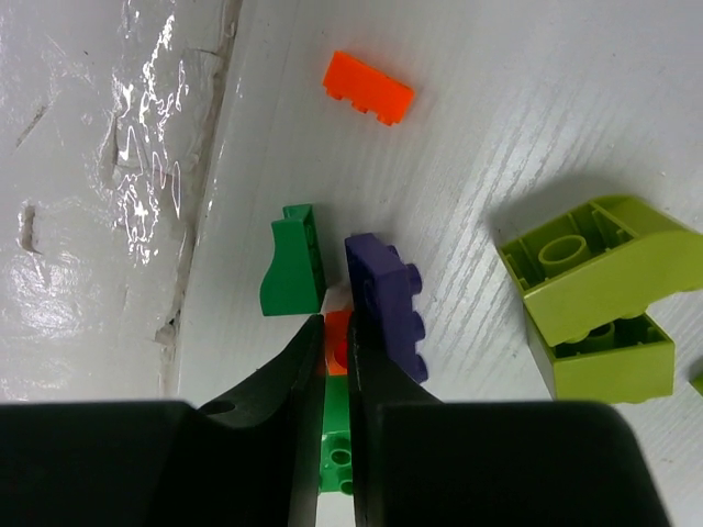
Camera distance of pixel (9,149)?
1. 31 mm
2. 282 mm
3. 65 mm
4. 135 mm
4. 135 mm
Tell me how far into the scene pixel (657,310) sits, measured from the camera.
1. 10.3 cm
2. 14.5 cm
2. 14.5 cm
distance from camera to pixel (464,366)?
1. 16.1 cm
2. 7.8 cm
1. 16.1 cm
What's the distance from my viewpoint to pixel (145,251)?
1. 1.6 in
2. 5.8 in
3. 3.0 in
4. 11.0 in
2. 5.8 in
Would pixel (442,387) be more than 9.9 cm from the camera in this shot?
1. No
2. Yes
2. Yes
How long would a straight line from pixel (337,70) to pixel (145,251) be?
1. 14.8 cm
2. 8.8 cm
2. 8.8 cm
